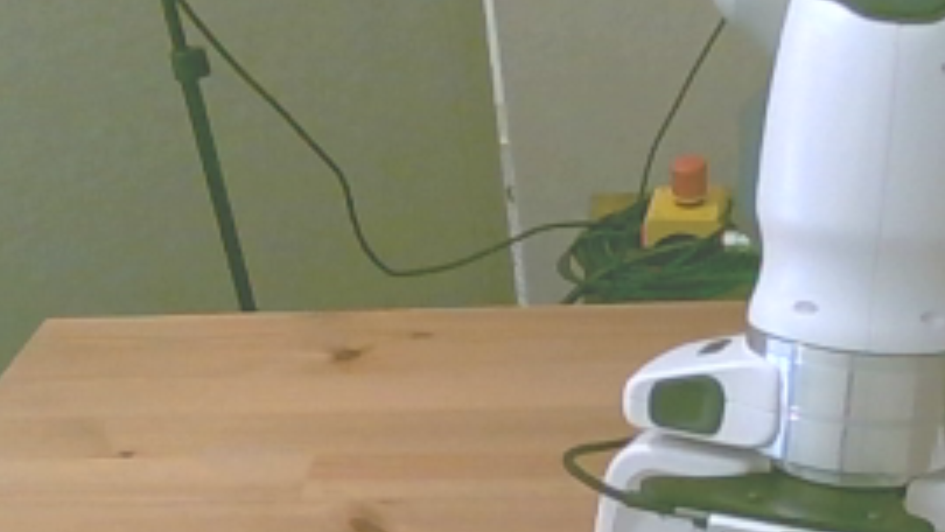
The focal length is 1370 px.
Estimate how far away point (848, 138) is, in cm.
47.2
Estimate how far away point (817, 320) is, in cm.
49.4
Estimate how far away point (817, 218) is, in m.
0.484
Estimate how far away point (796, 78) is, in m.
0.486
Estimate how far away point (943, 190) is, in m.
0.475
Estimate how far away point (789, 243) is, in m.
0.498
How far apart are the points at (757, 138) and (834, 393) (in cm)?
11.4
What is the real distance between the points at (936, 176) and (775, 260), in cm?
6.9
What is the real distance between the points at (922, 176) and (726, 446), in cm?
13.0
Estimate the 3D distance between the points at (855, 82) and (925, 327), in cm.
9.0
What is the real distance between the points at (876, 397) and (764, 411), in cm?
4.3
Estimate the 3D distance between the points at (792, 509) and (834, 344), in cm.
8.2
